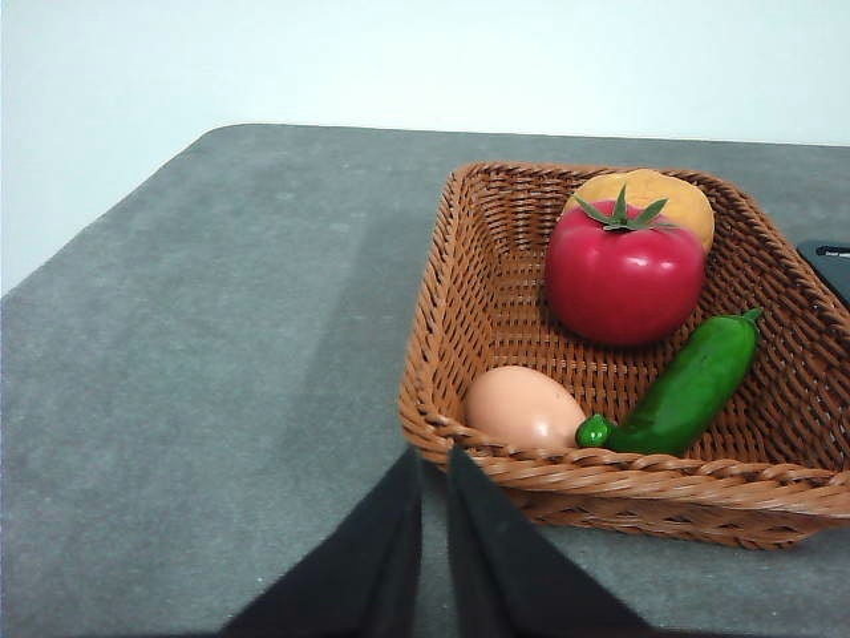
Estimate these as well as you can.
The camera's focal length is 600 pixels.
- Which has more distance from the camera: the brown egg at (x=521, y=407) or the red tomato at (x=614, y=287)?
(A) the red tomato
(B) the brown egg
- A
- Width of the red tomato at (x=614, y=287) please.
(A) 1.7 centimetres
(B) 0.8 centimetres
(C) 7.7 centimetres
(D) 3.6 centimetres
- C
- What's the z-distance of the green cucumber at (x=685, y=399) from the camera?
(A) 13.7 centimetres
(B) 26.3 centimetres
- B
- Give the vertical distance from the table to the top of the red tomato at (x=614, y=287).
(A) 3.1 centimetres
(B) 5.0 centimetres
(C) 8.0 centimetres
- C
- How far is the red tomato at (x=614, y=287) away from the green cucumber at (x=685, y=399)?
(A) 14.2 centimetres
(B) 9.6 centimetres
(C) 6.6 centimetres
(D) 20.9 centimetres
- C
